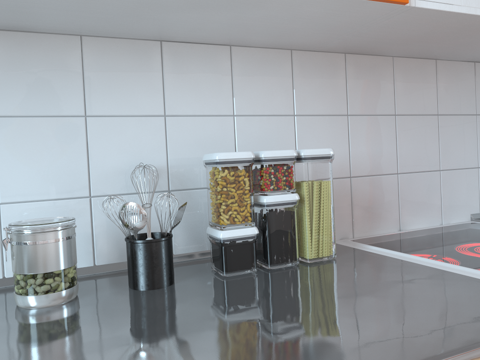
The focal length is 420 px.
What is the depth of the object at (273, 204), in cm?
95.5
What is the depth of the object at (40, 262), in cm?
77.9
